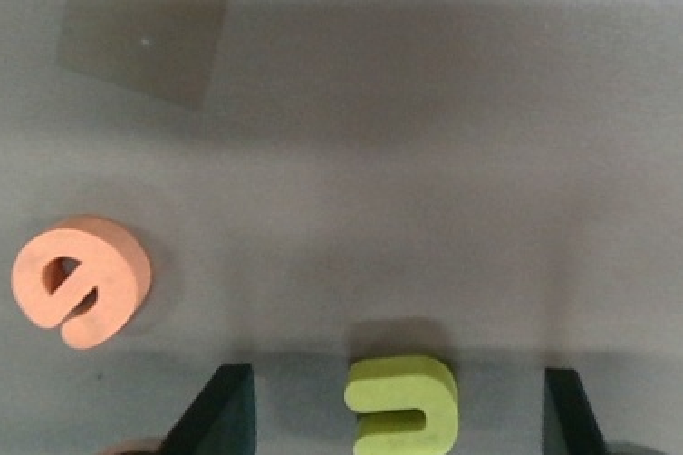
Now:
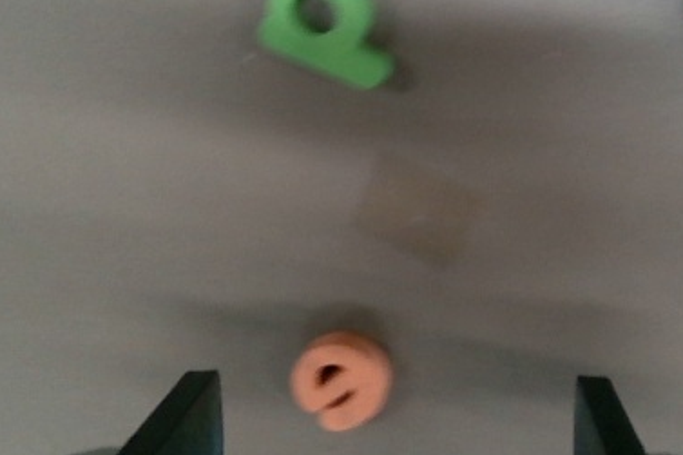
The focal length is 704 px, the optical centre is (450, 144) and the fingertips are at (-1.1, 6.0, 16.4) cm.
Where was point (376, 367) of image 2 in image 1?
[124, 257]
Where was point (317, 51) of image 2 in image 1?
out of view
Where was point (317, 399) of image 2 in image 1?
[53, 309]
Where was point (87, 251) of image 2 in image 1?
out of view
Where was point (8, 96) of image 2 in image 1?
out of view
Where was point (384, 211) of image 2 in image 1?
[96, 37]
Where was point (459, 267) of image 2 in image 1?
[212, 107]
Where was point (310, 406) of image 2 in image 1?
[45, 320]
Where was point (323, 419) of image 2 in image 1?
[64, 334]
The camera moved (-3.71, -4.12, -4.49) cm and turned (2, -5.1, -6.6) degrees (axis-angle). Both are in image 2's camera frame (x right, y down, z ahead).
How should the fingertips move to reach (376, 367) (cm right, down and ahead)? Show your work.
Same point in image 1: (124, 257)
Lens distortion: small
With the camera's turn undone = (124, 257) rotated by (-2, 5.1, 6.6) degrees = (184, 244)
Shift in x = 184 - 376 = -192 px
Pixels from centre = 184 - 450 = -266 px
Depth = (focal length * move right - pixels from centre * move ahead) / shift = (704 * (-3.71) - (-266) * (-4.49)) / (-192) = (-2611.84 - 1194.34) / (-192) = -3806.18 / (-192) = 19.8 cm
Right of the camera = (x - centre x) * depth / focal length = (376 - 450) * 19.8 / 704 = -2.1 cm
Down from the camera = (y - centre y) * depth / focal length = (367 - 144) * 19.8 / 704 = 6.3 cm
From the fingertips = (right, down, depth) - fingertips = (-2.1, 6.3, 19.8) - (-1.1, 6.0, 16.4) = (-1.0, 0.3, 3.4) cm
If I closed now, would that point be between the fingertips? no
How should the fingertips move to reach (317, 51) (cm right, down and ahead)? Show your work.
Same point in image 1: out of view, so can't triangulate
Depth: about 17.1 cm
Right of the camera = (x - centre x) * depth / focal length = (317 - 450) * 17.1 / 704 = -3.2 cm
Down from the camera = (y - centre y) * depth / focal length = (51 - 144) * 17.1 / 704 = -2.3 cm
From the fingertips = (right, down, depth) - fingertips = (-3.2, -2.3, 17.1) - (-1.1, 6.0, 16.4) = (-2.1, -8.3, 0.7) cm
If I closed now, would that point be between the fingertips? no
